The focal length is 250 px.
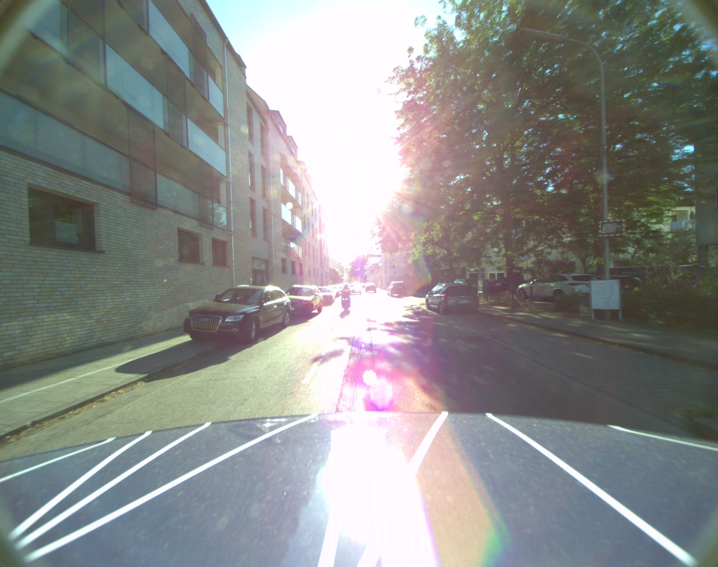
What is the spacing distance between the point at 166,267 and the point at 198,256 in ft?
6.25

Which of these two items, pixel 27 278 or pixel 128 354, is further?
pixel 128 354

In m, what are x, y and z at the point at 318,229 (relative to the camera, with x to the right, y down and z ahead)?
(-6.21, -8.48, 37.51)

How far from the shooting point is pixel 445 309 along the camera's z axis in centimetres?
1161

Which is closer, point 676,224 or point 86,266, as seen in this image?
point 86,266

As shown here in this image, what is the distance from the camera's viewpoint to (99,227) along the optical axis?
656 cm

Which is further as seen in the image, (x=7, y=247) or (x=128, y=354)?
(x=128, y=354)

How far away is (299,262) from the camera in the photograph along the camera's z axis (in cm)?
2537

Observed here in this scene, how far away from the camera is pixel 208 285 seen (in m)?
10.9

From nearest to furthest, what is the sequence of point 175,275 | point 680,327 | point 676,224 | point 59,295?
1. point 59,295
2. point 680,327
3. point 175,275
4. point 676,224

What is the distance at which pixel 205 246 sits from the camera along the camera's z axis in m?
10.8

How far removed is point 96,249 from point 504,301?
57.0 feet

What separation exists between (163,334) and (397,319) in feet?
28.4

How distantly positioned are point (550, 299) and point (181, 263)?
19.6 metres

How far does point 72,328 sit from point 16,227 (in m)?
2.34

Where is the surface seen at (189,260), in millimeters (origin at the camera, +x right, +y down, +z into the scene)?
(-6940, -1030, 10221)

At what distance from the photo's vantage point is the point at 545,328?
24.4 feet

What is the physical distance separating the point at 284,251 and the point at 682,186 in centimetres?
2191

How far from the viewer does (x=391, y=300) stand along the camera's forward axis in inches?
874

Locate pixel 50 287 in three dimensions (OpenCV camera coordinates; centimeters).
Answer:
(-678, 2, 552)

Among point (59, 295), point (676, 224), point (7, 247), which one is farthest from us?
point (676, 224)

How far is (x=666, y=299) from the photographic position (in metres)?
6.73

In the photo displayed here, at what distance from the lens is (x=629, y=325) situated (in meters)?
6.83
